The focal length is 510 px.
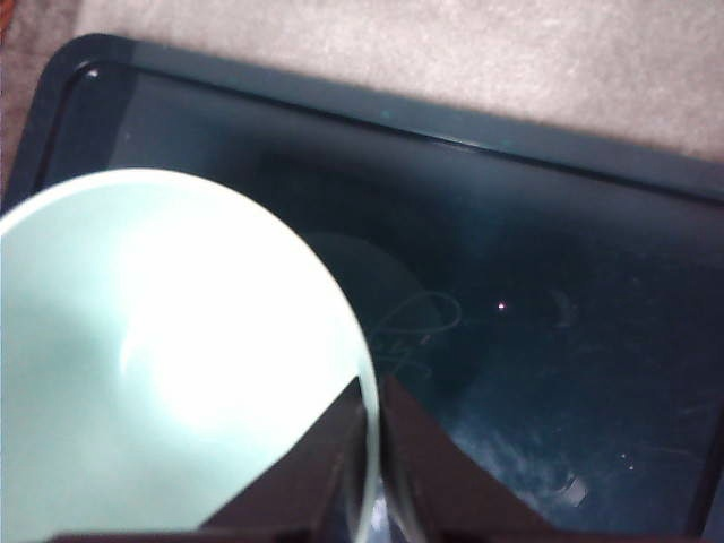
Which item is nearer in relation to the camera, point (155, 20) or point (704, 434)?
point (704, 434)

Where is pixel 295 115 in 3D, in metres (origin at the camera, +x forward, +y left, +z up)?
(0.174, 0.026, 0.053)

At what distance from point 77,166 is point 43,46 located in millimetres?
56

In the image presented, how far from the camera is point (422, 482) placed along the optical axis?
0.251ft

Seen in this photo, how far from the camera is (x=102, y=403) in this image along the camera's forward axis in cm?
16.4

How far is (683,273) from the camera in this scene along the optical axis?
14.1 cm

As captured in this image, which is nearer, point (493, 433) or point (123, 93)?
point (493, 433)

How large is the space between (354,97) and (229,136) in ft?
0.16

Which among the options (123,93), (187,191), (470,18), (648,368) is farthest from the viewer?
(123,93)

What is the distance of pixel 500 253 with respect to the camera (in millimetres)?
154

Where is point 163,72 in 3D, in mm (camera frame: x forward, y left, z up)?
(186, 75, 71)

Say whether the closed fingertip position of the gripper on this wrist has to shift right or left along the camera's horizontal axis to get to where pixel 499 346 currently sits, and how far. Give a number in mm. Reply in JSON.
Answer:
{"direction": "right", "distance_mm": 37}

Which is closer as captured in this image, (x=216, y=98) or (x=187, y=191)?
(x=187, y=191)

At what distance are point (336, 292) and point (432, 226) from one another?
6.1cm

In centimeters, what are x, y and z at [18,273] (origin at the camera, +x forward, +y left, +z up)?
(14.0, 9.6, -0.1)

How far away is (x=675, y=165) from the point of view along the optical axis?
0.14m

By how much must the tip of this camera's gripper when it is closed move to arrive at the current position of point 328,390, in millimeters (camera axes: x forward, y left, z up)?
(27, 13, -6)

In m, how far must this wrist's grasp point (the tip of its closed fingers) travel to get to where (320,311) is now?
0.04

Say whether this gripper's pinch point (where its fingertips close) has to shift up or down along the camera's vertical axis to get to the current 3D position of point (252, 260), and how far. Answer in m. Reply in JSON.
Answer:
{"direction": "up", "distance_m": 0.032}

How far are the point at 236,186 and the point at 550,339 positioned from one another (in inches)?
4.51

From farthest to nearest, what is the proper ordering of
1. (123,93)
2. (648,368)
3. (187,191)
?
(123,93)
(648,368)
(187,191)

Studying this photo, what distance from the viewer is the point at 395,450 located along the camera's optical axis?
90mm

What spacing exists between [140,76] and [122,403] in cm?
11.8

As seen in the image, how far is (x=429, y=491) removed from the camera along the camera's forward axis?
2.92 inches

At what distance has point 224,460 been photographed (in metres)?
0.16

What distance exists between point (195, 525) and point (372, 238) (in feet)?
0.34

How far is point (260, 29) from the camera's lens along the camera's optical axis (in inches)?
7.16
